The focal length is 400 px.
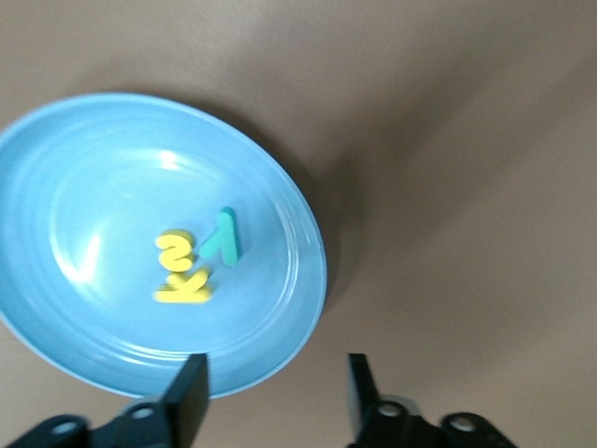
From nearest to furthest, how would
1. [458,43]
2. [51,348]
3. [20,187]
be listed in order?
[458,43] → [20,187] → [51,348]

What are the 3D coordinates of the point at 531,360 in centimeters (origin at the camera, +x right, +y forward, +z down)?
(16.5, 27.7, 9.6)

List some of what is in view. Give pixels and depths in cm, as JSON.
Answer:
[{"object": "blue plate", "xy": [75, 157], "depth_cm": 20.9}]

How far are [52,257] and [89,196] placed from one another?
50 millimetres

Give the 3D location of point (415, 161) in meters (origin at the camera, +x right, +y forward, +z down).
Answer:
(0.064, 0.218, -0.035)

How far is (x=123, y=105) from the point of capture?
186mm

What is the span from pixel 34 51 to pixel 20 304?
0.474ft

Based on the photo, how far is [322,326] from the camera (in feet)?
0.876

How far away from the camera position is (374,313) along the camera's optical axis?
26.1cm

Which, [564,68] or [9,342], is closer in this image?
[564,68]

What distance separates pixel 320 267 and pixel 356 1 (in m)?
0.136

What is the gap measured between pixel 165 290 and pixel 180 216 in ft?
0.166

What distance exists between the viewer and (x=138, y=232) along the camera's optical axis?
9.09 inches

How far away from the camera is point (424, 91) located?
0.203 meters

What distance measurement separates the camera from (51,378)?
0.290m

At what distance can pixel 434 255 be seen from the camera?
243 mm

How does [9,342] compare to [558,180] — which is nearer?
[558,180]

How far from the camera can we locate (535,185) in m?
0.223
